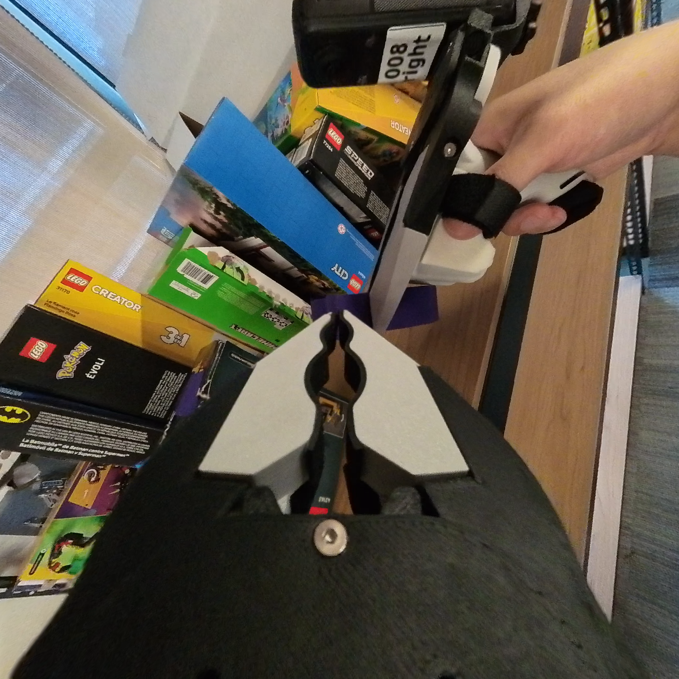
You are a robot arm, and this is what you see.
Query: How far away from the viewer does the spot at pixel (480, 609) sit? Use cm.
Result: Approximately 4.2 cm
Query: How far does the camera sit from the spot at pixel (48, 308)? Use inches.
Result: Approximately 11.9 in
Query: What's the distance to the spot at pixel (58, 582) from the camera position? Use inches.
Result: Approximately 13.7 in
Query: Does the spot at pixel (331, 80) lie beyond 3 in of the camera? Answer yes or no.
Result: Yes
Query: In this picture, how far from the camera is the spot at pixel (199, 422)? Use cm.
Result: Approximately 7.7 cm
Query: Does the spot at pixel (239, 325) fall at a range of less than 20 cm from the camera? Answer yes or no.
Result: No
